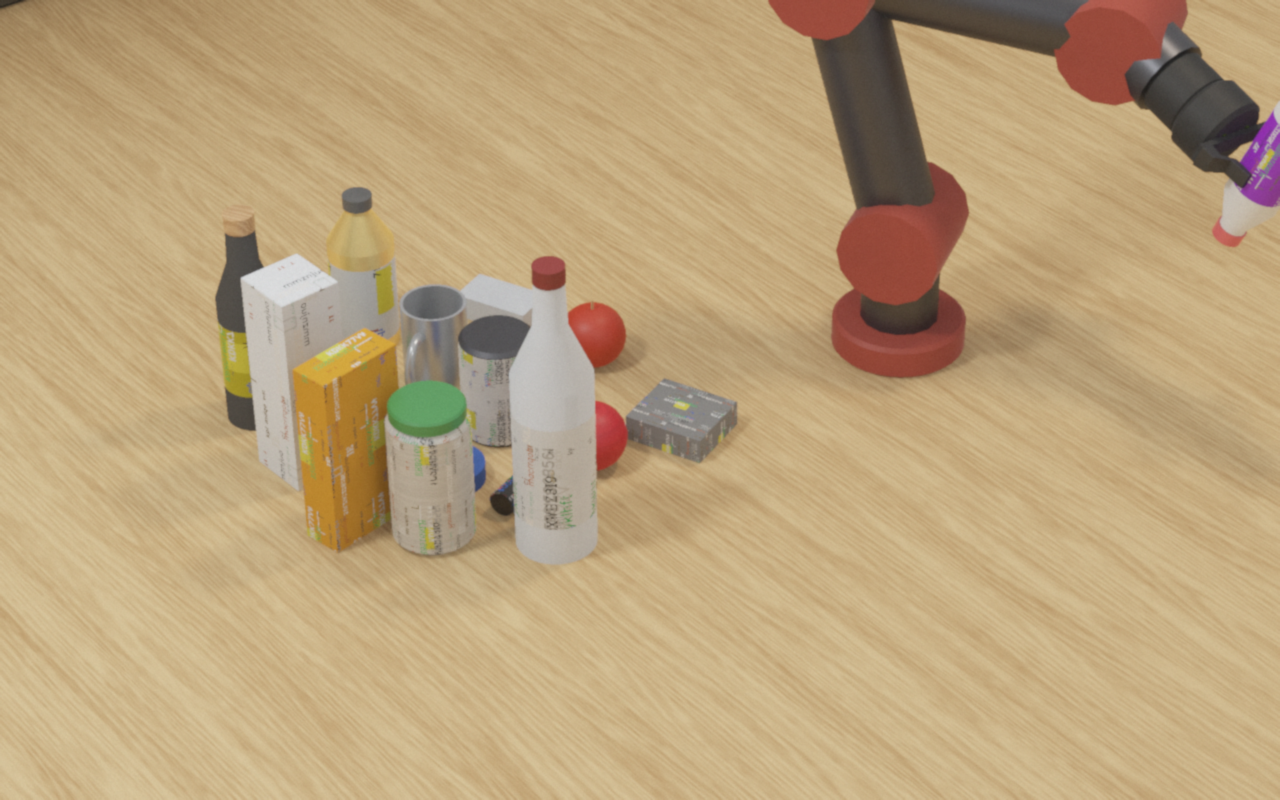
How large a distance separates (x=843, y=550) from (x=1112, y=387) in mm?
383

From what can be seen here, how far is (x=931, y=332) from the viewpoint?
294.5cm

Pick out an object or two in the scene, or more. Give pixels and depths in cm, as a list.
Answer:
- mug (432, 333): 285.9 cm
- box (681, 420): 283.6 cm

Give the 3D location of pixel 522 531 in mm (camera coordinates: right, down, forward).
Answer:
(-108, 120, 2697)

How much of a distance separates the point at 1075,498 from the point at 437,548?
0.602m

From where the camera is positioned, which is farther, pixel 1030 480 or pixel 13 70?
pixel 13 70

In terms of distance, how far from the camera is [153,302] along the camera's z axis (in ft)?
10.054

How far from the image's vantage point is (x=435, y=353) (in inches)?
113.10

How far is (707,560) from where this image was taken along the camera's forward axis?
270.4 cm

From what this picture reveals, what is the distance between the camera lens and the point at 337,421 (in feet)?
8.665

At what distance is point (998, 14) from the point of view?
2764 millimetres

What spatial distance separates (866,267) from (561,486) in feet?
1.414

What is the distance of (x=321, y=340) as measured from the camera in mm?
2725

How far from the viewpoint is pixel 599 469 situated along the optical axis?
9.192ft

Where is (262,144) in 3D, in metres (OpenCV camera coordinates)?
(-0.426, -0.289, 3.329)

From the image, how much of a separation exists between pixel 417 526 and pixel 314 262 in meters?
0.529

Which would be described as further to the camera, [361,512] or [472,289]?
[472,289]

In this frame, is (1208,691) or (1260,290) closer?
(1208,691)
